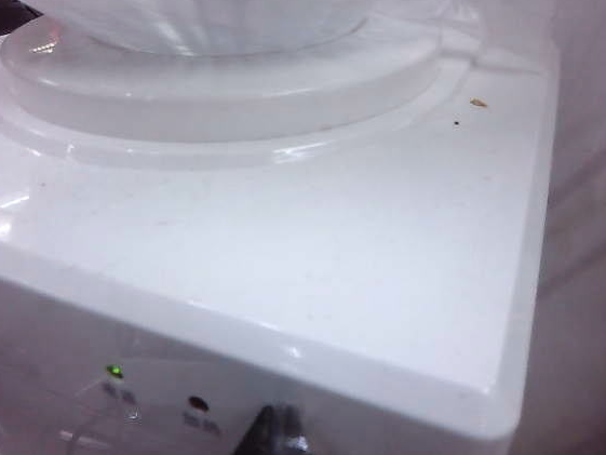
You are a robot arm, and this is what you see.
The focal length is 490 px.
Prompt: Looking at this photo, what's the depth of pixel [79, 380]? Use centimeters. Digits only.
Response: 13.4

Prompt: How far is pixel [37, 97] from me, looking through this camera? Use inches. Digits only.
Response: 6.9

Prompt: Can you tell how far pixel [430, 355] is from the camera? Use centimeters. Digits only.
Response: 9.5

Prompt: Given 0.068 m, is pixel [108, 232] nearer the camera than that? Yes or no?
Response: no

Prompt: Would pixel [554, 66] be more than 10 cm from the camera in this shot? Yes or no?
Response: yes

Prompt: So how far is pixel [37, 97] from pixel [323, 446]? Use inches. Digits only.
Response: 6.0

